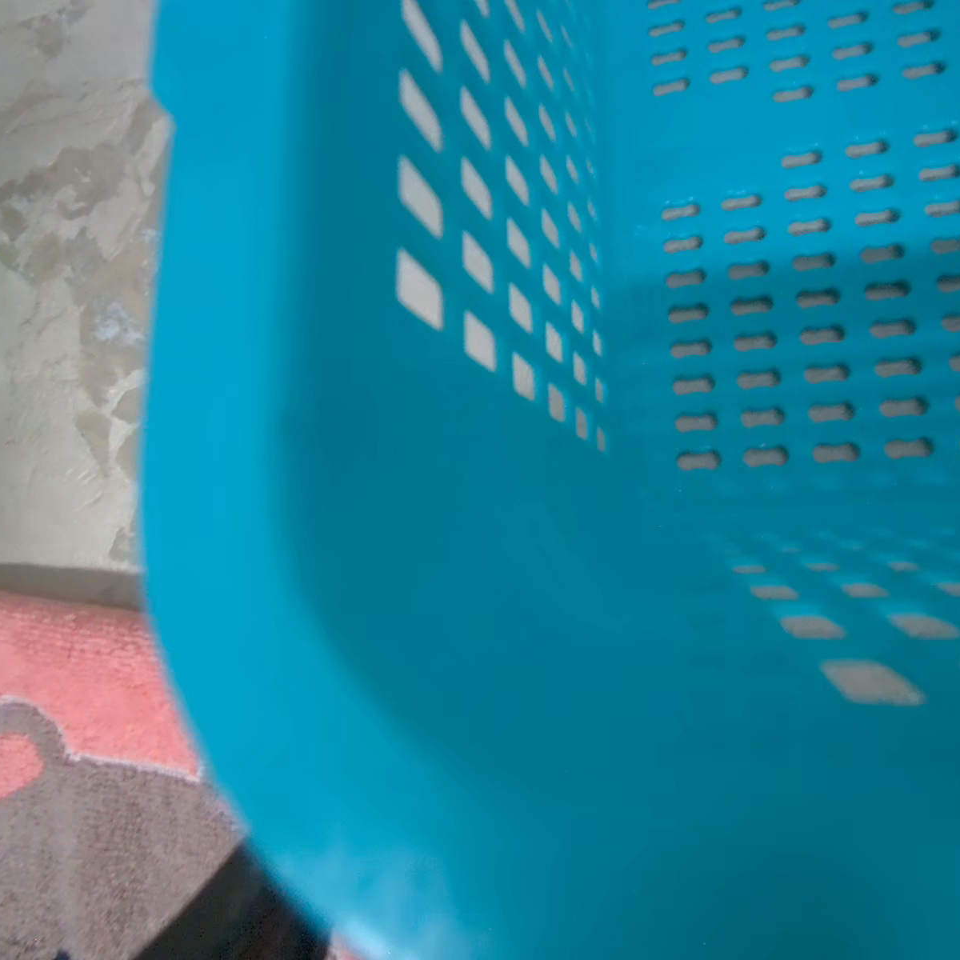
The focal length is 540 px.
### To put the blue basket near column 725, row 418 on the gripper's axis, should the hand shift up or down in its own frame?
Shift up.

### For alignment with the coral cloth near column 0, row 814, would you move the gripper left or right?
That's left.

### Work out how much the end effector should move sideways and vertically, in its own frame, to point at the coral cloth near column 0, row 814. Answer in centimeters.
Move 15 centimeters left and 7 centimeters down.

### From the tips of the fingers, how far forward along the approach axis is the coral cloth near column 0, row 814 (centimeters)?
4 centimeters ahead.

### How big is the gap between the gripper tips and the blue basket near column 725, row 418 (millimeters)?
91 millimeters.

